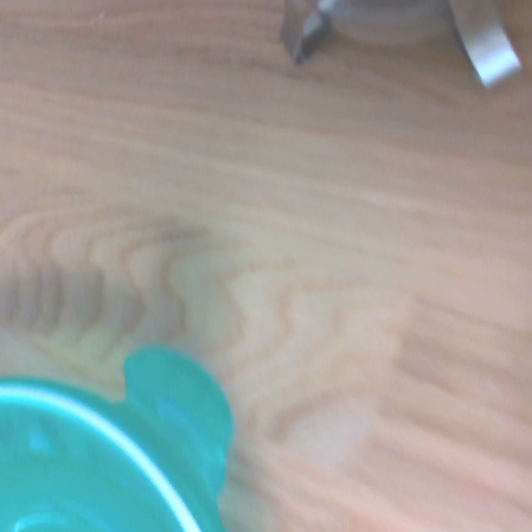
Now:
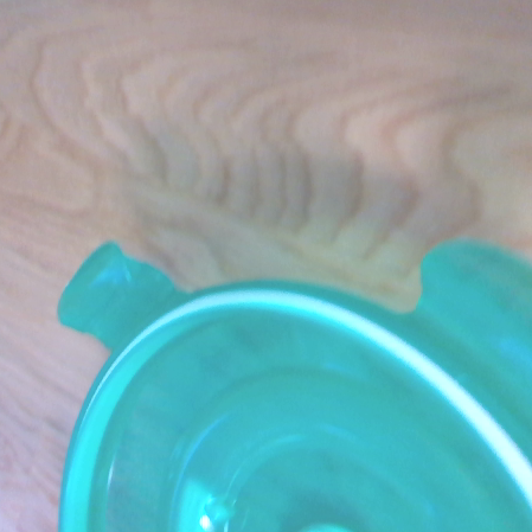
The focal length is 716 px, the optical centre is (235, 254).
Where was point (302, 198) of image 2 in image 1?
[53, 306]
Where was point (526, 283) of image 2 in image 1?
[216, 379]
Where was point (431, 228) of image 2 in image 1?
[152, 334]
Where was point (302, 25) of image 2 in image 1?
[59, 164]
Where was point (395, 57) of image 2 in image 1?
[129, 198]
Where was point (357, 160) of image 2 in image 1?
[98, 277]
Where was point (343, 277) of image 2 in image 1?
[83, 375]
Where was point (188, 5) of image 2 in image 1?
out of view
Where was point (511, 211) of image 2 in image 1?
[207, 323]
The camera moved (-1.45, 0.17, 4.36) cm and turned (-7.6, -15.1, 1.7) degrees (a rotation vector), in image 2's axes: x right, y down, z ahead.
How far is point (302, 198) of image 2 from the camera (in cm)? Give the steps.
Match in image 1: (53, 306)
Lens distortion: small
Corrected for the turn = (53, 306) rotated by (7.6, 15.1, -1.7) degrees = (246, 213)
Parallax in x = 246 - 302 = -56 px
Pixels from centre = 246 - 235 = 11 px
Depth = (focal length * move right - pixels from centre * move ahead) / parallax = (716 * (-1.45) - 11 * 4.36) / (-56) = (-1038.2 - 47.96) / (-56) = -1086.16 / (-56) = 19.4 cm
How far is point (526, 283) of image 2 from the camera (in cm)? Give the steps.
Match in image 1: (216, 379)
Lens distortion: small
Corrected for the turn = (216, 379) rotated by (7.6, 15.1, -1.7) degrees = (409, 282)
Parallax in x = 409 - 526 = -117 px
Pixels from centre = 409 - 235 = 174 px
Depth = (focal length * move right - pixels from centre * move ahead) / parallax = (716 * (-1.45) - 174 * 4.36) / (-117) = (-1038.2 - 758.64) / (-117) = -1796.84 / (-117) = 15.4 cm
